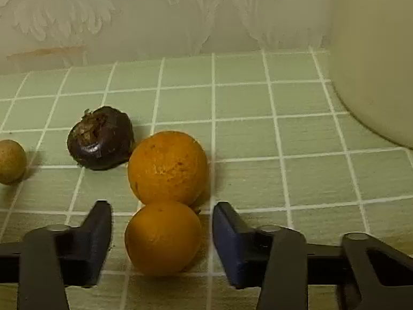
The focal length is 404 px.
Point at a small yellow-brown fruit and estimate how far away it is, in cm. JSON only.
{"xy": [3, 162], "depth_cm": 21.7}
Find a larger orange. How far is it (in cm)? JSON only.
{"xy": [168, 167], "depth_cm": 17.8}
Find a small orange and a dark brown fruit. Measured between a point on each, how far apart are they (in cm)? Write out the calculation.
Small orange: pixel (162, 238), depth ~ 15.6 cm
Dark brown fruit: pixel (100, 138), depth ~ 21.9 cm
Difference in the image plane ~ 4.9 cm
Depth difference = 21.9 - 15.6 = 6.3 cm
Distance = sqrt(difference in the image plane**2 + depth difference**2) = sqrt(4.9**2 + 6.3**2) = 8.0 cm
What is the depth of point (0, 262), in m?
0.083
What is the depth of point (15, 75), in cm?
32.4
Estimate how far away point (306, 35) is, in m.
0.301
